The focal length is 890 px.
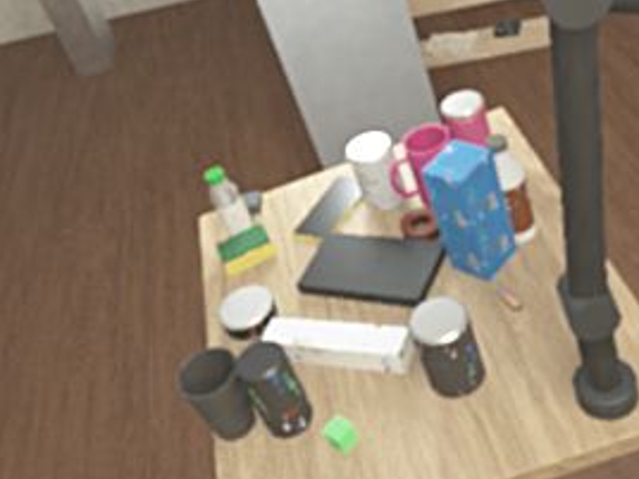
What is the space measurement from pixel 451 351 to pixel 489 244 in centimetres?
21.9

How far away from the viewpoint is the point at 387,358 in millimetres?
1171

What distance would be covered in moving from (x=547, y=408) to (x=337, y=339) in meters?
0.287

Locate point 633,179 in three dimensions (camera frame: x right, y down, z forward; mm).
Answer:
(877, -169, 2489)

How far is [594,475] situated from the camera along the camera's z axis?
1878 mm

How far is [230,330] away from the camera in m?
1.307

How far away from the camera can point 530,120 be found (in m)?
2.844

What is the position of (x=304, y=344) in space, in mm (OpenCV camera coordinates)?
(-21, 141, 1222)

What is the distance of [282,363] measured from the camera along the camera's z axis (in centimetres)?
109.5

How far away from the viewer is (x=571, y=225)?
87.4cm

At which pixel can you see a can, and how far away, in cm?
(447, 346), 106.0 cm

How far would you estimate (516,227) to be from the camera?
1.275 m

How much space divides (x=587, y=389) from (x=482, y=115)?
506 millimetres

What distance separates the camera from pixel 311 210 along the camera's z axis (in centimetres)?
149.3

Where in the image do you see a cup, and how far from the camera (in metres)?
(222,406), 1.133 metres

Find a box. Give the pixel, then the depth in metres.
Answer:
(470, 208), 1.173 metres
